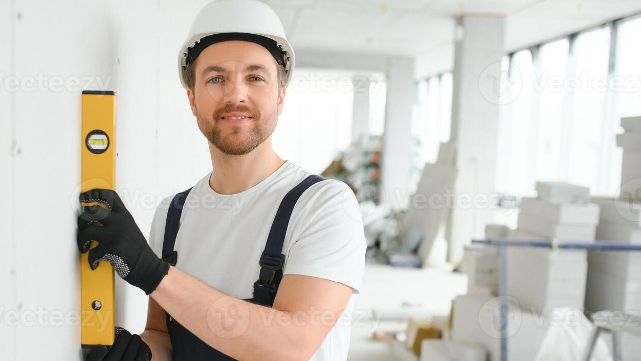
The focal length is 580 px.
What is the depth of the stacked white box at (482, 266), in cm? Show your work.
Edge pixels: (479, 245), (479, 292)
Real size ≈ 34.2 cm
Size in the image = 292 − 245 = 47 px
Distance = focal length × real size ÷ size in the image = 580 × 34.2 ÷ 47 = 422.0 cm
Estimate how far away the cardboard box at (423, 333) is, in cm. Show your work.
Edge pixels: (418, 317), (418, 356)
Real size ≈ 30.9 cm
Size in the image = 356 − 317 = 39 px
Distance = focal length × real size ÷ size in the image = 580 × 30.9 ÷ 39 = 459.5 cm
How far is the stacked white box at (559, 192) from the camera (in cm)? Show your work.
Edge pixels: (536, 192), (590, 194)
Real size ≈ 35.7 cm
Size in the image = √((590 − 536)² + (194 − 192)²) = 54 px
Distance = focal length × real size ÷ size in the image = 580 × 35.7 ÷ 54 = 383.4 cm
